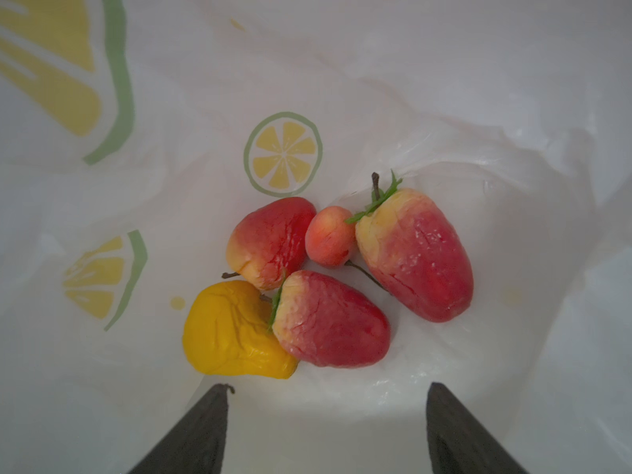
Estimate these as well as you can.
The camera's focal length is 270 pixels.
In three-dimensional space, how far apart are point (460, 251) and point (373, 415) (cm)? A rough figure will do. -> 11cm
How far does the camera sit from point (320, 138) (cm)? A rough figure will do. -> 24cm
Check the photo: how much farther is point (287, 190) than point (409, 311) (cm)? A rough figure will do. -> 7cm
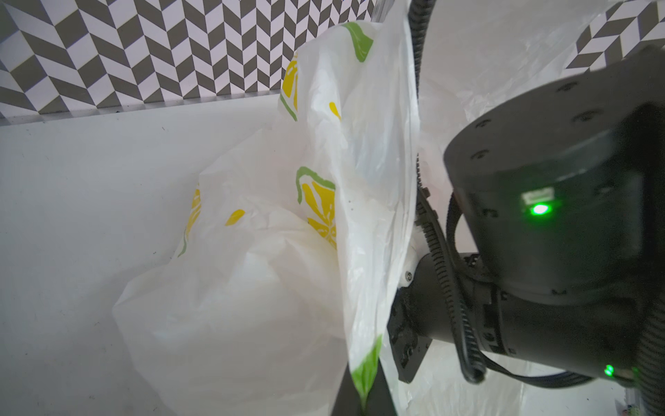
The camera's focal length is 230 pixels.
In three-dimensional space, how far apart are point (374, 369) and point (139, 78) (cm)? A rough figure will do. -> 42cm
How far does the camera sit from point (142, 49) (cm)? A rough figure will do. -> 28cm
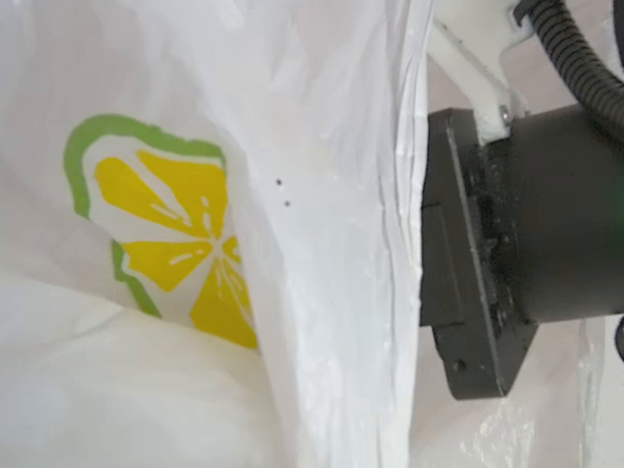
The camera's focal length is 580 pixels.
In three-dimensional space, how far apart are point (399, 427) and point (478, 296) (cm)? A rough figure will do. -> 5cm
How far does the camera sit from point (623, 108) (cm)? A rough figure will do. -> 12cm
